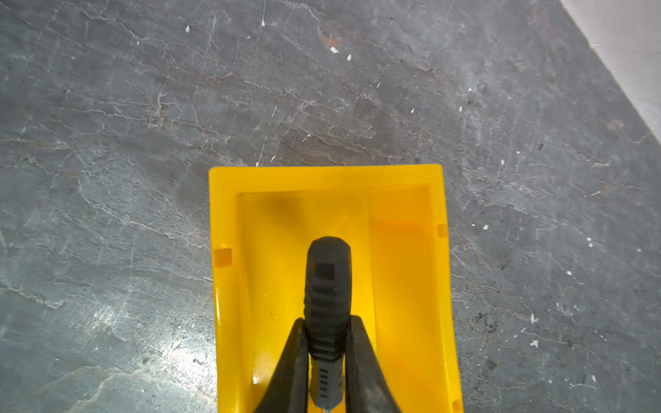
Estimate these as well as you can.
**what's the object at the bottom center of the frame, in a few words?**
black gripper fingers

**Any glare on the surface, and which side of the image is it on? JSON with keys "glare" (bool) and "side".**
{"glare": true, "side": "left"}

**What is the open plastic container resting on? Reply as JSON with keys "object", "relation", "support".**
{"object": "yellow bin", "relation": "on", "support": "dark grey scuffed surface"}

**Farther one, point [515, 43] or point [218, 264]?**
Point [515, 43].

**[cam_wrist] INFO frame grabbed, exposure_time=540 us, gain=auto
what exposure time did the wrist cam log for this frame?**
The wrist cam logged an exposure time of 540 us.

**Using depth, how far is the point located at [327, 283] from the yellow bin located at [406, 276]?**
Around 9.7 centimetres.

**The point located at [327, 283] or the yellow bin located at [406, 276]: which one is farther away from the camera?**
The yellow bin.

